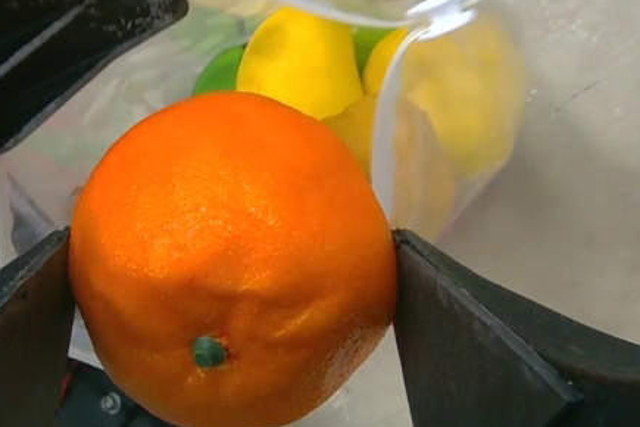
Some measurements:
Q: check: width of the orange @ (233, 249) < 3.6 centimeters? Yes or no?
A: No.
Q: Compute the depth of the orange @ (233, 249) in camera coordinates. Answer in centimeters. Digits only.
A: 11.4
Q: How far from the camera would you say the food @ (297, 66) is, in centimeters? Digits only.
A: 27.4
